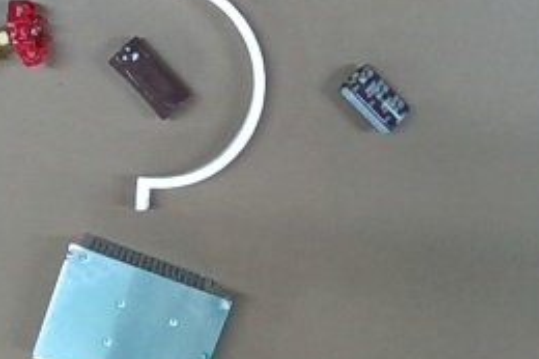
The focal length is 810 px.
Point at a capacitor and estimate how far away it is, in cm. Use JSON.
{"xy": [150, 81], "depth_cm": 60.0}
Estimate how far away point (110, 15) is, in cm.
61.8
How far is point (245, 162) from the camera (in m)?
0.629
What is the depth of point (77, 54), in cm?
62.4
